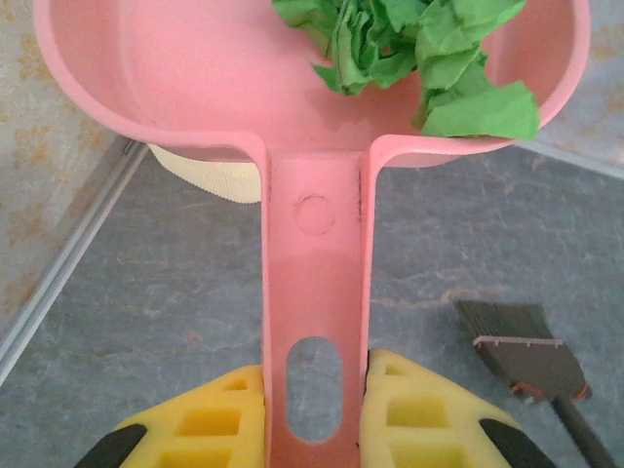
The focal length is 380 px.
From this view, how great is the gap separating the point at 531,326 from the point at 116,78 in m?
0.507

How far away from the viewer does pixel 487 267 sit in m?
0.509

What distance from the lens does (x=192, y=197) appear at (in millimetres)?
520

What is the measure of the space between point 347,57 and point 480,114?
4.5cm

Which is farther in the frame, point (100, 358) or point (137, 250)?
point (137, 250)

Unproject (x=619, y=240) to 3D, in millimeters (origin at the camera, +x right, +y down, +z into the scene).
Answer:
(444, 8, 540)

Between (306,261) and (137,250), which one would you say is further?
(137,250)

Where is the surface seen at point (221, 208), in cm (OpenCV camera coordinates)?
(-11.5, -3.6, 51.7)

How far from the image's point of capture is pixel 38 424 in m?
0.405

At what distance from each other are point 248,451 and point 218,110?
9.7 centimetres

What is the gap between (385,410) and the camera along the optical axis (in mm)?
65

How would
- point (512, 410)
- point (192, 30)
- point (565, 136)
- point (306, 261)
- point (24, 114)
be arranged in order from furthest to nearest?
point (565, 136) > point (512, 410) > point (24, 114) > point (192, 30) > point (306, 261)

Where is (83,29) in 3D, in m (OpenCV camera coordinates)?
(-0.060, -0.055, 0.102)

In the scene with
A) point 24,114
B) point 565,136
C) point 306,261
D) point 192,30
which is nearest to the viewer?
point 306,261

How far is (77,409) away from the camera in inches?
16.26

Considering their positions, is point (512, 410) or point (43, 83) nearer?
point (43, 83)

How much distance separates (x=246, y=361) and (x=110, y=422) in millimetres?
156

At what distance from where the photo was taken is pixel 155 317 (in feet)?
1.496

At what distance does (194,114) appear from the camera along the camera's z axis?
120 mm

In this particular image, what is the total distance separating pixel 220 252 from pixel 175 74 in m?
0.387

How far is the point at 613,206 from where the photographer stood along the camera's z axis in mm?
561

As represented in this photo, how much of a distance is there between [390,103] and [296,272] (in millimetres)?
66

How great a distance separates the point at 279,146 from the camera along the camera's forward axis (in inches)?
4.73
